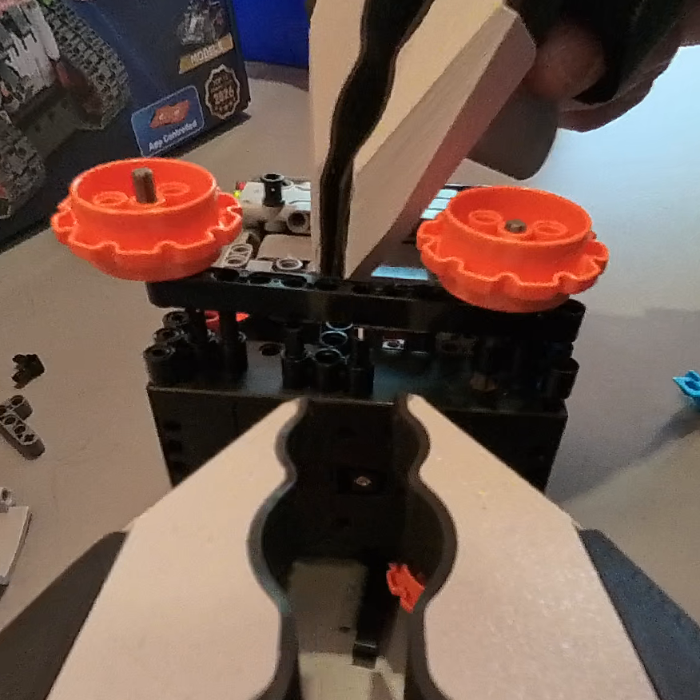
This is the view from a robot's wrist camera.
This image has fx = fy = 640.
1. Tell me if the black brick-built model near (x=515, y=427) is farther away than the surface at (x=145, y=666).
Yes.
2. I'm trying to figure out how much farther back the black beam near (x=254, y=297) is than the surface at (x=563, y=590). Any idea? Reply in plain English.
Approximately 0.077 meters.
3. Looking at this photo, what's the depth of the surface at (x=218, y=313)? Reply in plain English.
The camera is 0.162 meters from the surface at (x=218, y=313).
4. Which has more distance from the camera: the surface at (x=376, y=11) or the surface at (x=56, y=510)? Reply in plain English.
Looks like the surface at (x=56, y=510).
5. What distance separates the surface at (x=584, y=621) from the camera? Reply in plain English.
That's 0.074 meters.
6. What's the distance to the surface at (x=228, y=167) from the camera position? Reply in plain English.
Depth: 0.446 meters.
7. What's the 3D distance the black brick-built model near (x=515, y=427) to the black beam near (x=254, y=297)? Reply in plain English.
Approximately 0.070 meters.
